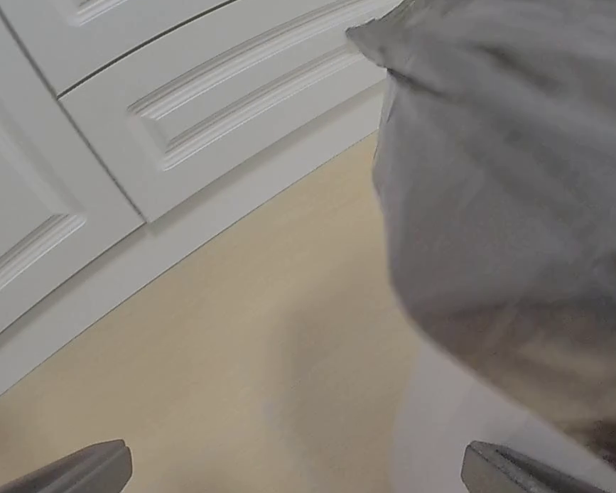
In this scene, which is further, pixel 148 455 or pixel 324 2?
pixel 324 2

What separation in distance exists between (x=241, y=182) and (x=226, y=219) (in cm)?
5.6

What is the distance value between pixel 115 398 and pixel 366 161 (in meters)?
0.458

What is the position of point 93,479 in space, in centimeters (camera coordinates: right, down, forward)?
(-4.7, 5.1, 6.4)

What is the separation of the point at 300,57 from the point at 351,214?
0.208 metres

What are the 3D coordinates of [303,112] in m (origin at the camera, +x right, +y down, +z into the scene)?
(-0.006, -0.179, 0.480)

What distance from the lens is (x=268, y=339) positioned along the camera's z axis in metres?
0.371

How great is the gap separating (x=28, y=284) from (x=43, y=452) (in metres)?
0.204

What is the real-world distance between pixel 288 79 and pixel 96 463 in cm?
45.9

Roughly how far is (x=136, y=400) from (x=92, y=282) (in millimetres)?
167

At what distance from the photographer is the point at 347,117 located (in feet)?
1.746

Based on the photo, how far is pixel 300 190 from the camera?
1.734 feet

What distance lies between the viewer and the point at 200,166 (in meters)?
0.433

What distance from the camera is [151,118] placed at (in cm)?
37.4

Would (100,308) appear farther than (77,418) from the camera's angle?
Yes

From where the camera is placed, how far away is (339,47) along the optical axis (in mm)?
460

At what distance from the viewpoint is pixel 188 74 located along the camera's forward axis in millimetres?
374

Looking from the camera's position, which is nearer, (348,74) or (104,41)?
(104,41)

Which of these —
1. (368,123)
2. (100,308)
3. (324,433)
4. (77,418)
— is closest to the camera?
(324,433)

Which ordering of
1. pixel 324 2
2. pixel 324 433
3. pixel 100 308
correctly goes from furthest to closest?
1. pixel 100 308
2. pixel 324 2
3. pixel 324 433

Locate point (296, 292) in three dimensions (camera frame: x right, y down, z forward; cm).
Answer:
(-1.3, 5.0, 40.4)

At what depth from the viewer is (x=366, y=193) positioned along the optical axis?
48.5 cm

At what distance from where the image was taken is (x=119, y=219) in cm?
40.6
